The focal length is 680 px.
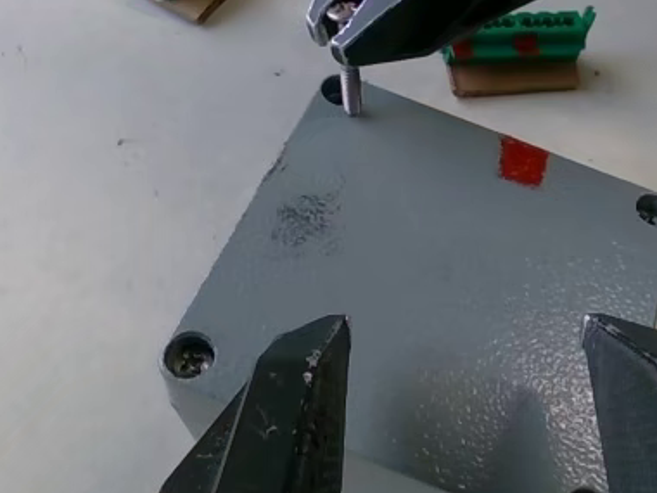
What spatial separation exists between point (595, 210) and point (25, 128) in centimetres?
15.3

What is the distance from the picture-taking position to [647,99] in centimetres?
21.8

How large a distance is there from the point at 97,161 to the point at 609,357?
0.496 feet

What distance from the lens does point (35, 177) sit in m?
0.189

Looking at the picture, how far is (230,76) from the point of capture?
21.3 cm

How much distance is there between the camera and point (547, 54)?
0.211m

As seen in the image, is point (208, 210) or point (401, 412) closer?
point (401, 412)

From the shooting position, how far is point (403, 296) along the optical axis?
0.388ft

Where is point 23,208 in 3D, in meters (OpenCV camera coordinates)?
(-0.078, -0.010, 0.185)

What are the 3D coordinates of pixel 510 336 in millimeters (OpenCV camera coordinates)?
(32, 16, 115)

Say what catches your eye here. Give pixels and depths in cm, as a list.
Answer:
- small screw (351, 92): 13.3 cm
- lid (419, 267): 12.1 cm

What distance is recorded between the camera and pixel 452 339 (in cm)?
11.4

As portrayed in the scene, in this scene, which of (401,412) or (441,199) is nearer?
(401,412)

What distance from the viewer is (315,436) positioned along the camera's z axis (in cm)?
7.0

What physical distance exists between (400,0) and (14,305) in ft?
0.382

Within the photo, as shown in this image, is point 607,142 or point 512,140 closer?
point 512,140

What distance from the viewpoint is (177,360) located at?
115mm
